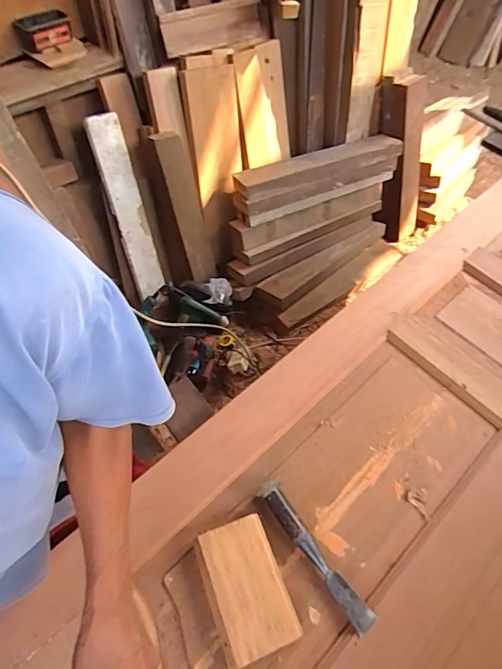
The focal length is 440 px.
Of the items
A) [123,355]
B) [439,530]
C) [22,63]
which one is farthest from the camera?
[22,63]

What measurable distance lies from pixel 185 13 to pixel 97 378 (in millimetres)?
1354

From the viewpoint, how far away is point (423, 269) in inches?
38.97

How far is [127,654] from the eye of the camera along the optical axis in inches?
17.80

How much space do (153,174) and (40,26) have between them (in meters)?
0.485

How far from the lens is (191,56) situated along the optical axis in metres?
1.390

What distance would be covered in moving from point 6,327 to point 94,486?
28.7 centimetres

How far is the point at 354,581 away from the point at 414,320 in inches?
20.41

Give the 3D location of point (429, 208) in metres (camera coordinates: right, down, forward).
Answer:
(0.854, -0.601, 2.085)

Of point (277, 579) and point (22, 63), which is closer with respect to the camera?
point (277, 579)

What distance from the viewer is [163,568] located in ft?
2.142

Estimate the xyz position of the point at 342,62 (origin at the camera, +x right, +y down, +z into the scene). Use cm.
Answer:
(32.0, -95.4, 153.5)

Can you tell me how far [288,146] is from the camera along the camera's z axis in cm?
169.2

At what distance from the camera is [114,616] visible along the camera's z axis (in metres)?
0.464

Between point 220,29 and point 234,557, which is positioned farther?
point 220,29

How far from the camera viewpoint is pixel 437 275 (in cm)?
98.6

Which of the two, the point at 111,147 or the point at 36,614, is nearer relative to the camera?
the point at 36,614

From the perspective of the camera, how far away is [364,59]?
5.035 feet

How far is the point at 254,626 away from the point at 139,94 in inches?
58.09

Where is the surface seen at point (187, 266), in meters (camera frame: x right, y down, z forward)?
(-0.241, -0.260, 1.683)

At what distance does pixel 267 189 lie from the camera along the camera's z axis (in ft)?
5.115

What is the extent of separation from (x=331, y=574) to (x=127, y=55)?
4.903 feet

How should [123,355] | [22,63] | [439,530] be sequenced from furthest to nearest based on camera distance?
[22,63] > [439,530] > [123,355]
